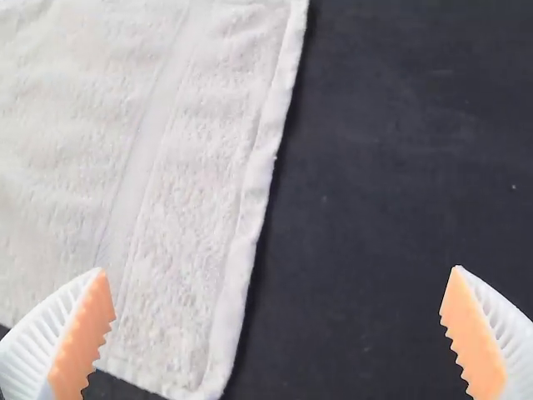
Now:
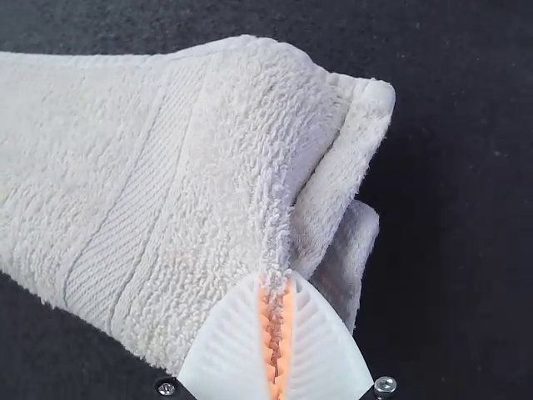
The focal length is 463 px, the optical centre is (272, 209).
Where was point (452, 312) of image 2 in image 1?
[308, 312]
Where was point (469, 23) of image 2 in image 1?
[310, 110]
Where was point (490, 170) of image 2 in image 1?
[327, 213]
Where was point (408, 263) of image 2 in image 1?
[271, 282]
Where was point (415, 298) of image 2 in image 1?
[279, 305]
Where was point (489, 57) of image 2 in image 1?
[325, 133]
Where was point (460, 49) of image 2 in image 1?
[302, 131]
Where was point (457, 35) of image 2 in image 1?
[301, 120]
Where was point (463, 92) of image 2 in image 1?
[304, 162]
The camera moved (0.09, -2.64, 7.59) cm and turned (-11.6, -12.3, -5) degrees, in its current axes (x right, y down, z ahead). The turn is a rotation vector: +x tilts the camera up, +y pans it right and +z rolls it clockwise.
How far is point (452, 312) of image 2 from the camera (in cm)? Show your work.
Same point in image 1: (308, 312)
Lens distortion: too large to triangulate
Depth by eye ≈ 14.5 cm
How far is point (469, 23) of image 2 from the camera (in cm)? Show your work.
Same point in image 1: (310, 110)
Lens distortion: too large to triangulate
Depth by eye ≈ 16.4 cm
